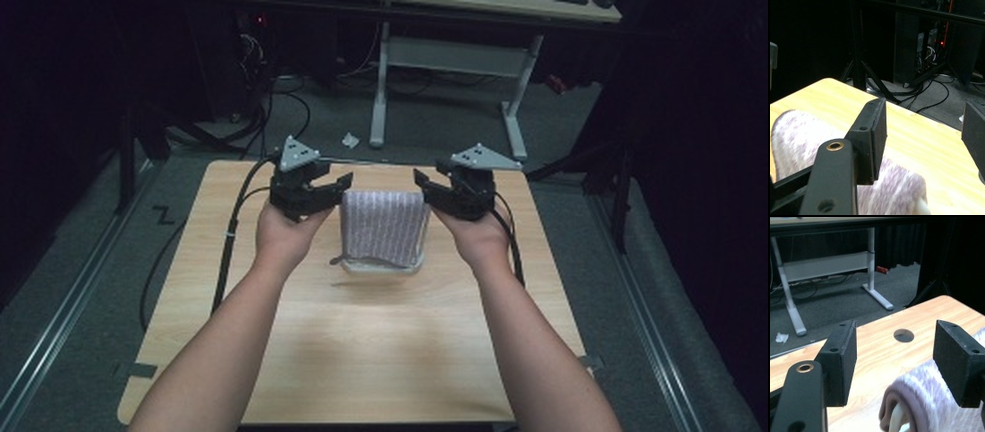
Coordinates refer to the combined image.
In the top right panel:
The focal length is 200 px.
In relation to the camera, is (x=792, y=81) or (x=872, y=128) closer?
(x=872, y=128)

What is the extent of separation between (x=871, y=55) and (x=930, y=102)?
2.044 ft

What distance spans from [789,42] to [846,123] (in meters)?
0.957

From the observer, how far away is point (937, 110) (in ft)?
4.959

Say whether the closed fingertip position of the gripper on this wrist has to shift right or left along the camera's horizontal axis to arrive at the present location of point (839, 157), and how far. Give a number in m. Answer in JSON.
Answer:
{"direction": "left", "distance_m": 0.039}

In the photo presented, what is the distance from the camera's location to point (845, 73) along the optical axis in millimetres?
1555

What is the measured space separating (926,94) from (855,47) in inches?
28.06

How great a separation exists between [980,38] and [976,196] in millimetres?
1266

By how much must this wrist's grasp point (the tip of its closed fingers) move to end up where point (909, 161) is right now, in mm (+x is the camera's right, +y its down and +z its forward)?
(36, 101, 271)

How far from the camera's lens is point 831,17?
135.6 centimetres

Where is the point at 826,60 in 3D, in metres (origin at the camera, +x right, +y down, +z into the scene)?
(-0.354, -0.332, 1.445)

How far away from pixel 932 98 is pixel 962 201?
1398 mm

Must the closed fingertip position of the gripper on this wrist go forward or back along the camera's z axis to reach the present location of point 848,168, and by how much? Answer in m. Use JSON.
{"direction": "back", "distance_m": 0.049}

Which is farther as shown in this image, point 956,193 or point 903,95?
point 903,95

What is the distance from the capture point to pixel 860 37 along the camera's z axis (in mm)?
1425

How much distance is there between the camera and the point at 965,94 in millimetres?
1671

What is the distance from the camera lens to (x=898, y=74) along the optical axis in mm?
1634

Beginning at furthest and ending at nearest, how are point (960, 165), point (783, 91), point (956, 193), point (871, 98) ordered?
1. point (783, 91)
2. point (871, 98)
3. point (960, 165)
4. point (956, 193)

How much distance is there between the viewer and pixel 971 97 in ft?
5.374

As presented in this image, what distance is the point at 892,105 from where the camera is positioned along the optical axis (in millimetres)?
532

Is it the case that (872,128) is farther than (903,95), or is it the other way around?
(903,95)

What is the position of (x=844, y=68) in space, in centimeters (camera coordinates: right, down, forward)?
(-24.6, -30.3, 157.4)

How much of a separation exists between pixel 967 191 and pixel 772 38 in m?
1.226

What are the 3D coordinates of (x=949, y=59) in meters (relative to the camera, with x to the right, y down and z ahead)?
(0.741, -0.495, 1.914)

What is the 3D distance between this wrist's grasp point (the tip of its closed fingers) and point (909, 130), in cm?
34.8

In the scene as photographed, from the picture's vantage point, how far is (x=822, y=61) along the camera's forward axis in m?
1.423

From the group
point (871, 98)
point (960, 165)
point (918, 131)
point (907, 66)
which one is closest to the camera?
point (960, 165)
